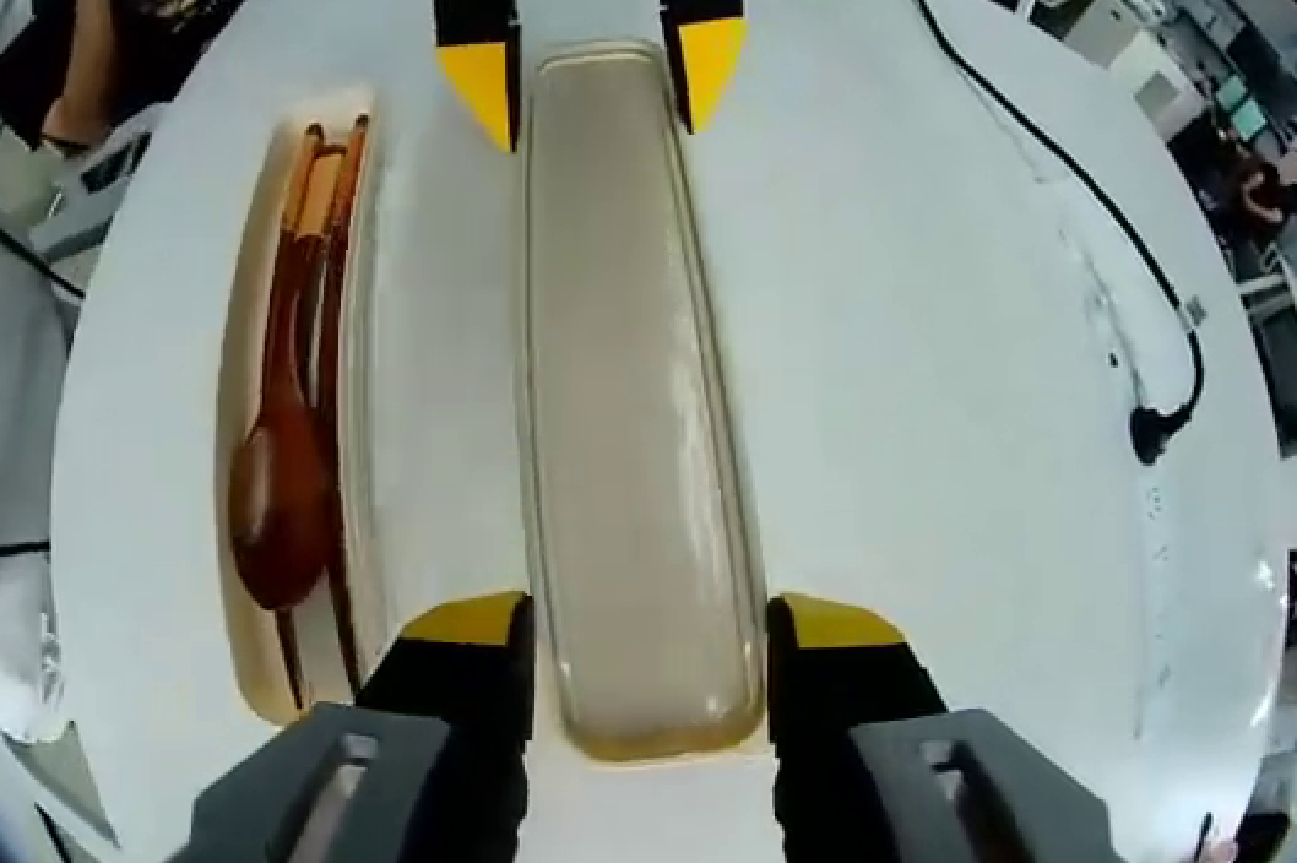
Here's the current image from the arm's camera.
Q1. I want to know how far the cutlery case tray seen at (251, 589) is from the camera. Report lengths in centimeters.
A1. It's about 10.3 centimeters away.

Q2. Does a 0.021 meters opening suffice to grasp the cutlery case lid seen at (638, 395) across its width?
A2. No

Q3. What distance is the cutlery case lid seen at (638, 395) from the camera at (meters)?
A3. Depth: 0.135 meters.

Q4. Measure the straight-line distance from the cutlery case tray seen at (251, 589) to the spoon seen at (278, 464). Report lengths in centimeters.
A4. About 3.9 centimeters.

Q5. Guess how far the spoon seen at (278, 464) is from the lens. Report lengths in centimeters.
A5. Looks like 12.1 centimeters.

